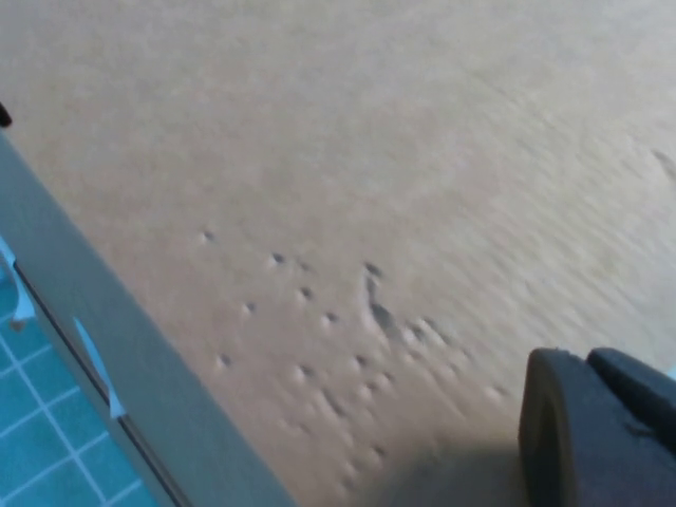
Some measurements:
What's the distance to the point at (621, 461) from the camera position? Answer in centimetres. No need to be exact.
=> 8cm.
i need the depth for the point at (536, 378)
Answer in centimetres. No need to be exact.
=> 11cm.
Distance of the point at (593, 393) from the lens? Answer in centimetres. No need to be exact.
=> 10cm.
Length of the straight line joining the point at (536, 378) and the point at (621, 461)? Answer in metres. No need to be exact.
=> 0.03m.
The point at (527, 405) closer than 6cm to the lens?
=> No.
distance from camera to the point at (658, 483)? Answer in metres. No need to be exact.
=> 0.07m.
